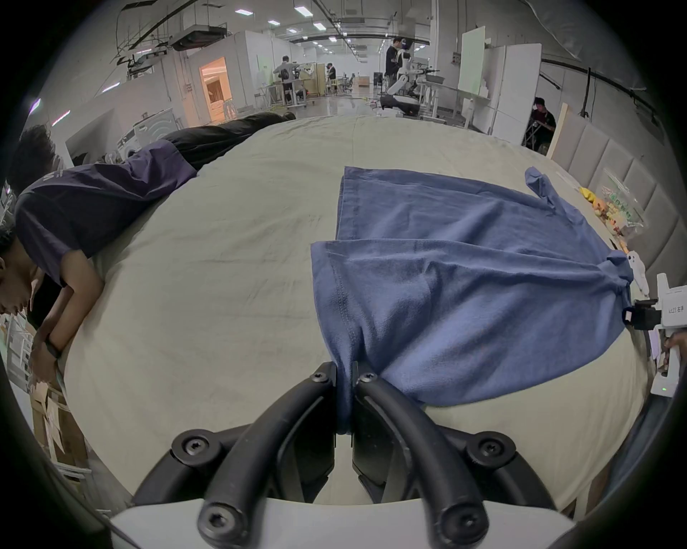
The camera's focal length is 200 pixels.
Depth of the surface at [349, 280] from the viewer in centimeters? 16.3 centimeters
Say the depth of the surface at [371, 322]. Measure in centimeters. 14.0 centimeters
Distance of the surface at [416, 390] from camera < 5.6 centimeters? no
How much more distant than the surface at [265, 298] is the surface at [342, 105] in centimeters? 328.7 centimeters
